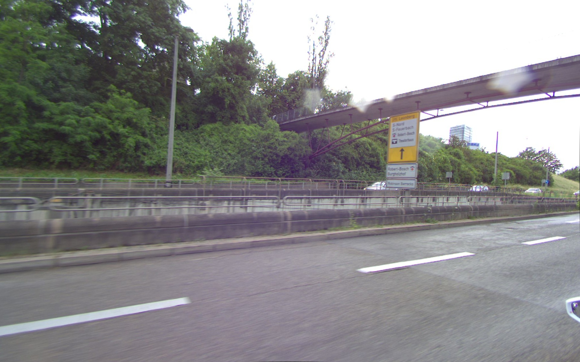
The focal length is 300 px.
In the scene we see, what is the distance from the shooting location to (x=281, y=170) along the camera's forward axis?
29116mm

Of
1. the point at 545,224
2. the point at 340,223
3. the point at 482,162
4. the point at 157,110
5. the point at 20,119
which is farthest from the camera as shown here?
the point at 482,162

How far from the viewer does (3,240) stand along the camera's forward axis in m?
5.28

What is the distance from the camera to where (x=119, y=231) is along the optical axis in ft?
20.5

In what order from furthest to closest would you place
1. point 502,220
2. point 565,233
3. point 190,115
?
point 190,115 → point 502,220 → point 565,233

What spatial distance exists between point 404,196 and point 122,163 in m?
23.5

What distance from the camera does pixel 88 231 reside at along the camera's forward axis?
5945 millimetres

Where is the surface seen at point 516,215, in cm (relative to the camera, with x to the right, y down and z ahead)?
(1223, 169, 1622)

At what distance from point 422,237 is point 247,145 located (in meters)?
22.3

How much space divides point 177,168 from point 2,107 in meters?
11.4

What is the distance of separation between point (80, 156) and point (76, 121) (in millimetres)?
2539

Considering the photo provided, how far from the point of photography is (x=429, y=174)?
46.4m

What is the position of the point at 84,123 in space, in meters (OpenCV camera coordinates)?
(-15.89, -4.41, 22.73)

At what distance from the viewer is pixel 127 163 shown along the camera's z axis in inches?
910

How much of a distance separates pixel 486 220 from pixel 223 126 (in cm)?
2456

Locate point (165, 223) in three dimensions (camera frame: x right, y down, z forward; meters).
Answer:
(-2.85, 0.87, 6.72)

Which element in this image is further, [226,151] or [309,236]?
[226,151]

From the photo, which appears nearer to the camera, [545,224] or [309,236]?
[309,236]

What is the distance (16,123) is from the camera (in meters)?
19.4

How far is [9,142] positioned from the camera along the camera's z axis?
18.9 metres

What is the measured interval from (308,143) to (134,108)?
1977cm

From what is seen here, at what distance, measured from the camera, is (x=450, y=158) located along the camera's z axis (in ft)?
172

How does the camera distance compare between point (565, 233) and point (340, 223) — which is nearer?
point (340, 223)
